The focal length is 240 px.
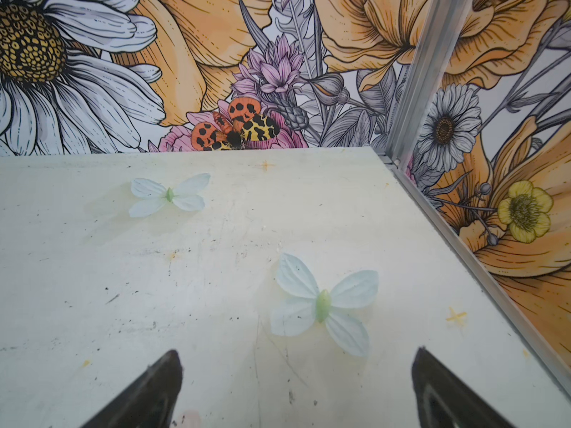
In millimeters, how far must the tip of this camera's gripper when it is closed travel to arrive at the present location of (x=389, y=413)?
123

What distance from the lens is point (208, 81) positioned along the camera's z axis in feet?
1.257

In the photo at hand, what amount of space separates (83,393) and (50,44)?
1.313 ft

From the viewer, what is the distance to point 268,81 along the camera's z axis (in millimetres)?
392

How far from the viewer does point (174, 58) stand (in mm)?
361

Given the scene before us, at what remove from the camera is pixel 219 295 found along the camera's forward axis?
8.77 inches

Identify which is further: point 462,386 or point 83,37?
point 83,37

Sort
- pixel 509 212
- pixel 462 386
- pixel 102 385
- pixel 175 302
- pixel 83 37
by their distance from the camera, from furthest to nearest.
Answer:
pixel 83 37
pixel 509 212
pixel 175 302
pixel 102 385
pixel 462 386

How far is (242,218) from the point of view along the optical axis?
29.9 centimetres

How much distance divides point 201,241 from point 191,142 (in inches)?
9.21

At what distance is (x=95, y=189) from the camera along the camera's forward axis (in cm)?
33.3

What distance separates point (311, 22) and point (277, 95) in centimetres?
10.3

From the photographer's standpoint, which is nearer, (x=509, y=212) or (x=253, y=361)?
(x=253, y=361)

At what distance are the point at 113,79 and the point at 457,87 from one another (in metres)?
0.499

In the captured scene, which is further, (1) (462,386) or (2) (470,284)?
(2) (470,284)

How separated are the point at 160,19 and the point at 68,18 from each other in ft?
0.351

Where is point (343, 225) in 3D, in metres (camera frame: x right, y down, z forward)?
(0.073, 0.015, 0.295)

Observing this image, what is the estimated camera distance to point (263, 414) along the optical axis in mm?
158

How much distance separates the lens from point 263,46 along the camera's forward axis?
364 millimetres

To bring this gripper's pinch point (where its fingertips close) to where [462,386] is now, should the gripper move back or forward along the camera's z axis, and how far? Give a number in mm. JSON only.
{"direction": "back", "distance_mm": 24}

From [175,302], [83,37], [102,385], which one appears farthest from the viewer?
[83,37]

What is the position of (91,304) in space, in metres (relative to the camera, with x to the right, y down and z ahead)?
(-0.169, 0.074, 0.215)

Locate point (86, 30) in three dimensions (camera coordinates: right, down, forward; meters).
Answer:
(-0.254, -0.220, 0.334)

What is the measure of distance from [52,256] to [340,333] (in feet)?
0.954

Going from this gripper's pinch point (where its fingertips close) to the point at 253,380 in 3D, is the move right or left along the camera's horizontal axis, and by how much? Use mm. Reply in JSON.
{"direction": "left", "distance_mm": 27}

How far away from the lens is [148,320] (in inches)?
8.06

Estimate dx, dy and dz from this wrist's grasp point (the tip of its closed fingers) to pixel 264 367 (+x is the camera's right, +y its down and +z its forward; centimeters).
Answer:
(-1.9, 5.5, 8.8)
